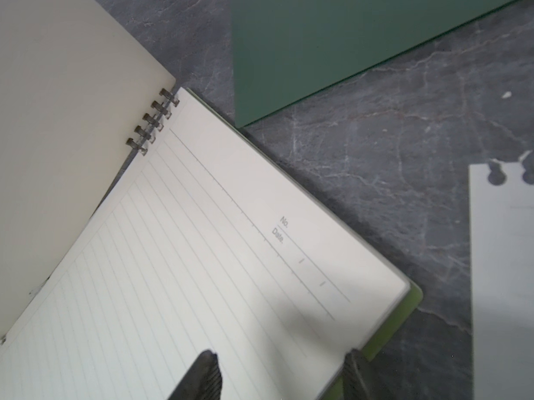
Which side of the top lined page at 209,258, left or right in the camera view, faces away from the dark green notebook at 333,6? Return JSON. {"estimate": "left"}
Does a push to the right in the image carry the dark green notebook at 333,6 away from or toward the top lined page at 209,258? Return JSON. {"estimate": "away from"}
